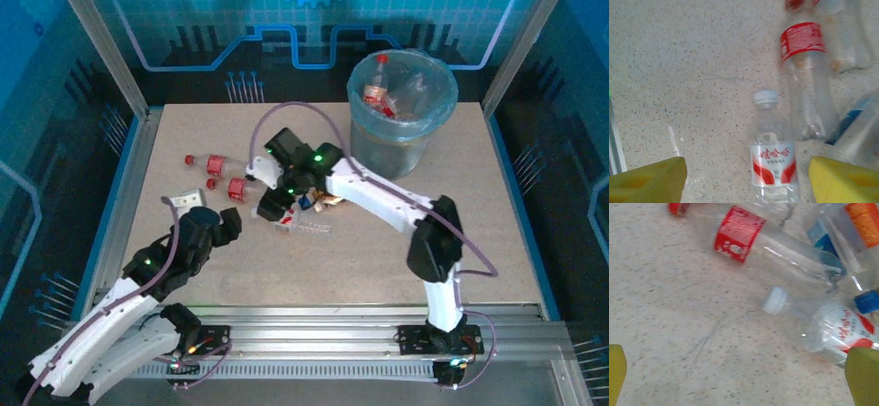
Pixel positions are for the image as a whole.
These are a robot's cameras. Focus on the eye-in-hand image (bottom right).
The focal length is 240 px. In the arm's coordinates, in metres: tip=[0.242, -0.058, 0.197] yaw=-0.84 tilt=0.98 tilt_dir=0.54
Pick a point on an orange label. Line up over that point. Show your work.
Orange label: at (868, 221)
Where the gripper would land: (686, 381)
Offset right in the image ~ 0.233 m
Offset up in the image ~ 0.211 m
Image right, in the arm's axes = (cos(yaw), sin(yaw)) = (cos(-0.84), sin(-0.84)) = (0.667, -0.745)
Image up, in the arm's axes = (-sin(yaw), cos(yaw)) = (0.745, 0.667)
Move = offset right * image right + offset up * image up = 0.233 * (0.667, -0.745) + 0.211 * (0.745, 0.667) = (0.313, -0.033) m
Target = tip + move = (0.242, -0.058) + (0.313, -0.033) = (0.555, -0.091) m
Length of the move = sqrt(0.313**2 + (-0.033)**2) = 0.315 m
Lined up already (within 0.02 m)? 0.315 >= 0.02, so no
